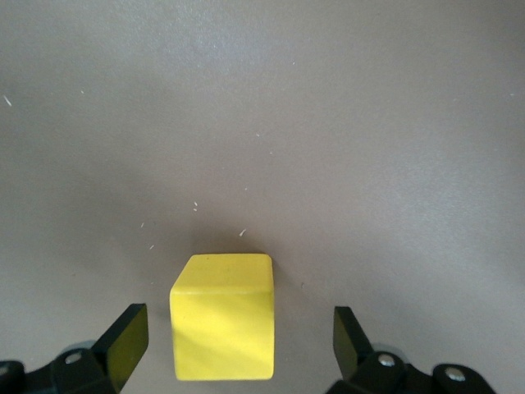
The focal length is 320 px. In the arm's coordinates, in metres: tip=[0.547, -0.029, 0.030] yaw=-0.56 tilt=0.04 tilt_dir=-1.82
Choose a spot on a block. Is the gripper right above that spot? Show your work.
Block: pixel (221, 317)
Going straight down, the gripper lands at: (243, 313)
Offset right in the picture: about -0.009 m
Offset up in the picture: about 0.007 m
Picture right, in the arm's axes = (cos(yaw), sin(yaw)) = (cos(-0.56), sin(-0.56)) = (0.847, -0.531)
Picture up, in the arm's axes = (-sin(yaw), cos(yaw)) = (0.531, 0.847)
Move = offset right * picture right + offset up * picture up = -0.009 * (0.847, -0.531) + 0.007 * (0.531, 0.847) = (-0.004, 0.011) m
Goal = tip + move = (0.547, -0.029) + (-0.004, 0.011) = (0.543, -0.018) m
Distance to move = sqrt((-0.004)^2 + 0.011^2) = 0.012 m
Lined up (within 0.02 m)? 0.012 < 0.02, so yes
